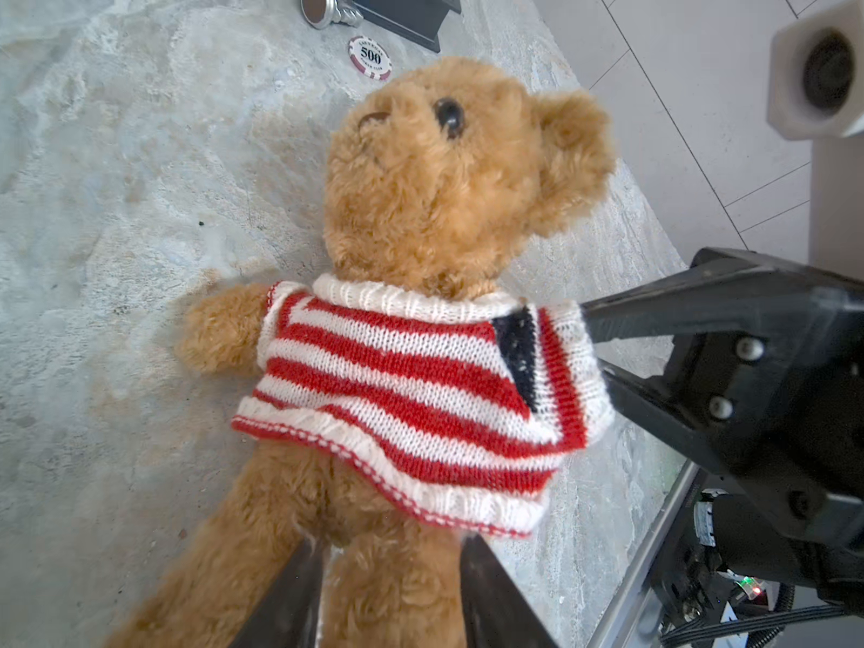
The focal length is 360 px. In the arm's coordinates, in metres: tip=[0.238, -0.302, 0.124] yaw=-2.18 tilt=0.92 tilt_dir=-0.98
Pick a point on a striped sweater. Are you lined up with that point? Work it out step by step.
Striped sweater: at (395, 381)
Going straight down, the gripper lands at: (291, 525)
Error right in the image ≈ 0.013 m
Error up in the image ≈ 0.050 m
Image right, in the arm's axes = (cos(yaw), sin(yaw)) = (cos(-2.18), sin(-2.18)) = (-0.572, -0.820)
Image up, in the arm's axes = (-sin(yaw), cos(yaw)) = (0.820, -0.572)
Move = error right · image right + error up · image up = 0.013 · (-0.572, -0.820) + 0.050 · (0.820, -0.572) = (0.034, -0.039) m
Target = tip + move = (0.238, -0.302) + (0.034, -0.039) = (0.272, -0.341) m
Distance to move = √(0.034² + (-0.039)²) = 0.052 m
Lined up (within 0.02 m)? 0.052 ≥ 0.02, so no
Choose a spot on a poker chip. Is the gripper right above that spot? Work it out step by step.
Poker chip: at (369, 57)
Going straight down, the gripper lands at: (291, 525)
Error right in the image ≈ 0.031 m
Error up in the image ≈ 0.349 m
Image right, in the arm's axes = (cos(yaw), sin(yaw)) = (cos(-2.18), sin(-2.18)) = (-0.572, -0.820)
Image up, in the arm's axes = (-sin(yaw), cos(yaw)) = (0.820, -0.572)
Move = error right · image right + error up · image up = 0.031 · (-0.572, -0.820) + 0.349 · (0.820, -0.572) = (0.268, -0.225) m
Target = tip + move = (0.238, -0.302) + (0.268, -0.225) = (0.506, -0.527) m
Distance to move = √(0.268² + (-0.225)²) = 0.350 m
Lined up (within 0.02 m)? 0.350 ≥ 0.02, so no
